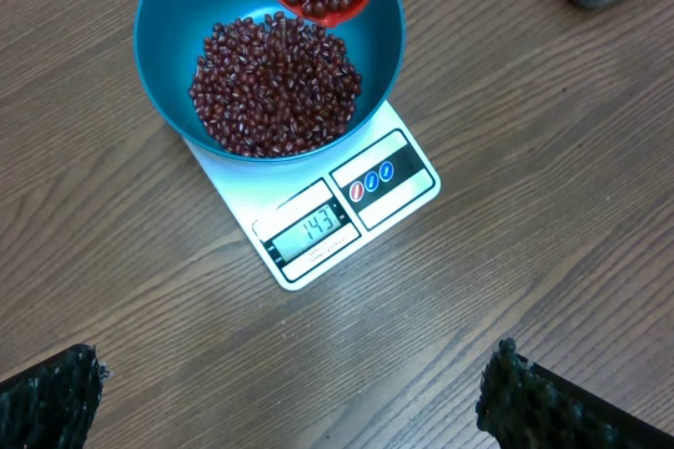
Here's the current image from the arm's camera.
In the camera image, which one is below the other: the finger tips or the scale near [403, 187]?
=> the finger tips
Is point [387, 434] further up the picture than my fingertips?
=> no
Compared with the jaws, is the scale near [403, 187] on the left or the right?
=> right
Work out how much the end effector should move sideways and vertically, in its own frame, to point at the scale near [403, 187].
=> right by 8.3 cm, then down by 4.2 cm
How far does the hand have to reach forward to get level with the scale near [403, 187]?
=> 23.0 cm
